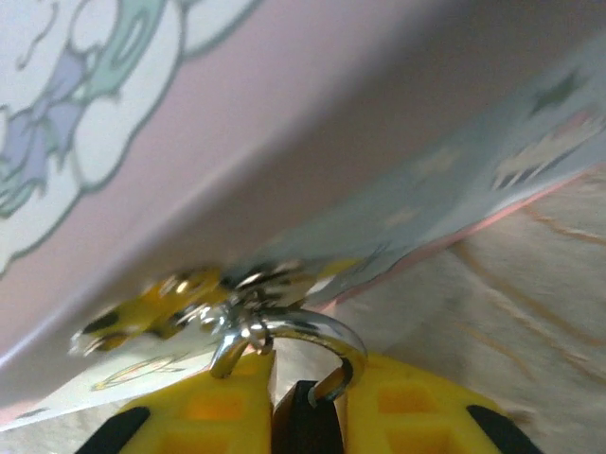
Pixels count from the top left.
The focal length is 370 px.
- What's the camera depth reading for the surface at (x=89, y=410)?
- 15.4 cm
- distance from the surface at (x=246, y=356) to the surface at (x=383, y=296)?
- 3.7 cm
- Work out how far the surface at (x=246, y=356) is from the camera's viewpoint.
- 8.5 cm
- How much distance lies between the surface at (x=283, y=420) and the surface at (x=281, y=365), point to point?
- 3.3 cm
- Is the surface at (x=281, y=365) more distant from the camera than 5 cm? Reply YES or NO.
- YES
- I'd like the distance from the camera to the surface at (x=383, y=296).
- 9.4 cm
